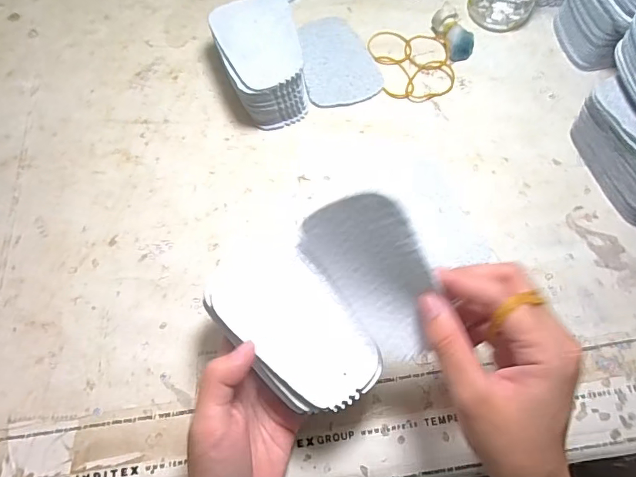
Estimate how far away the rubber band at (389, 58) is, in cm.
42.3
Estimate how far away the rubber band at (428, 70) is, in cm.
41.1
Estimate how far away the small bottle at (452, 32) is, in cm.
42.0
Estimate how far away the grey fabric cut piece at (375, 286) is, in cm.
24.7
